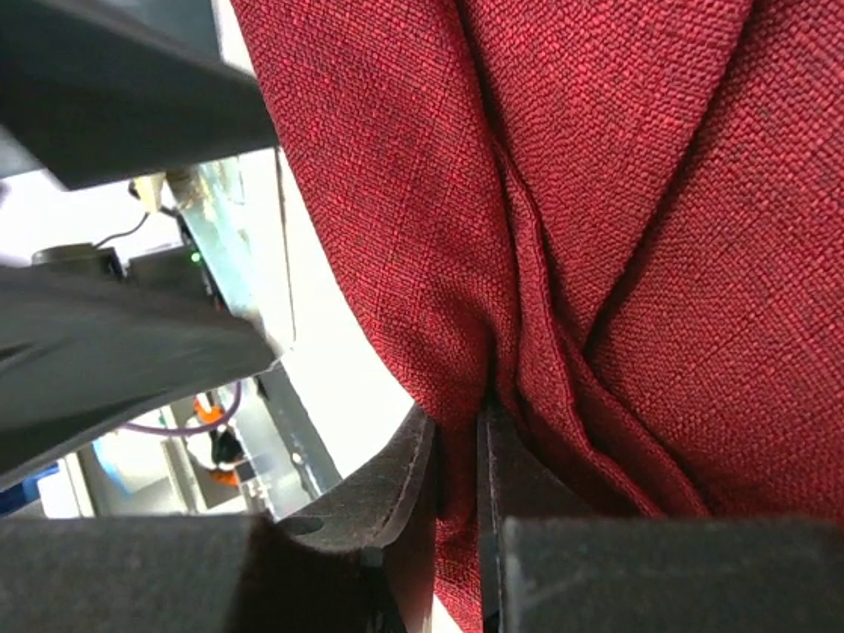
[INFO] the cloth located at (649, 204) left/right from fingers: right 30 millimetres
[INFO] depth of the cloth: 86 millimetres
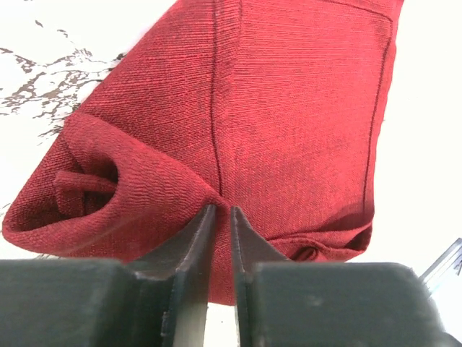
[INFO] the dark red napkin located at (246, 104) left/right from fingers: right 14 millimetres
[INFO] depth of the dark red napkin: 151 millimetres
